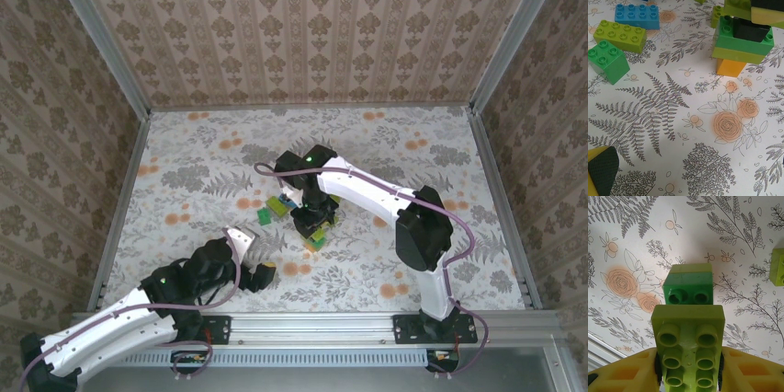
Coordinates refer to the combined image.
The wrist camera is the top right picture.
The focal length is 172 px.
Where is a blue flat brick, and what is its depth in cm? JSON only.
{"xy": [637, 16], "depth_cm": 25.4}
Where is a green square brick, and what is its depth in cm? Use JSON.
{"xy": [607, 60], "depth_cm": 19.3}
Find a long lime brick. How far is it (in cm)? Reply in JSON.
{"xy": [619, 35], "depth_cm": 23.1}
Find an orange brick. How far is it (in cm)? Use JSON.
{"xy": [731, 67], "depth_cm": 23.2}
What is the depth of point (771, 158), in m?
0.211
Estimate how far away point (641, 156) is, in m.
0.192
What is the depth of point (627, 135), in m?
0.199
